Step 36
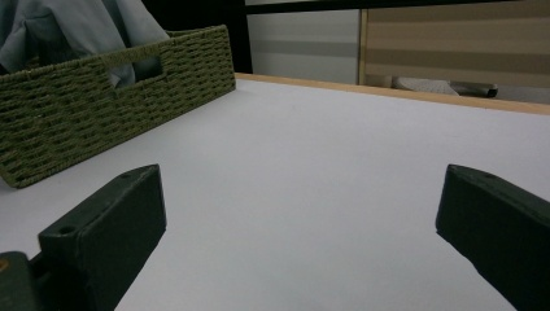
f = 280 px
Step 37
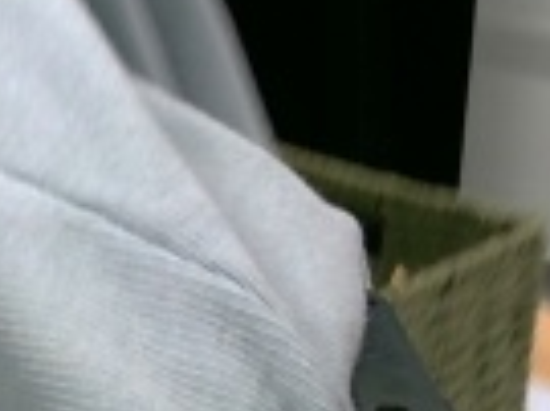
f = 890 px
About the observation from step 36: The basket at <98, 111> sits 37.0 cm from the camera.
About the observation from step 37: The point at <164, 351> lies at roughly 7.7 cm from the camera.
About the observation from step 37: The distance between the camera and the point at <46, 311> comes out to 7.8 cm.
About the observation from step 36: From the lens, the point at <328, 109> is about 43.2 cm away.
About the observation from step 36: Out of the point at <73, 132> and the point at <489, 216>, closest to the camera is the point at <489, 216>.
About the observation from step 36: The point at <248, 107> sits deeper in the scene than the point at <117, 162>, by 11.7 cm.
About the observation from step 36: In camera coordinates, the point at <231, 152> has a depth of 34.9 cm.
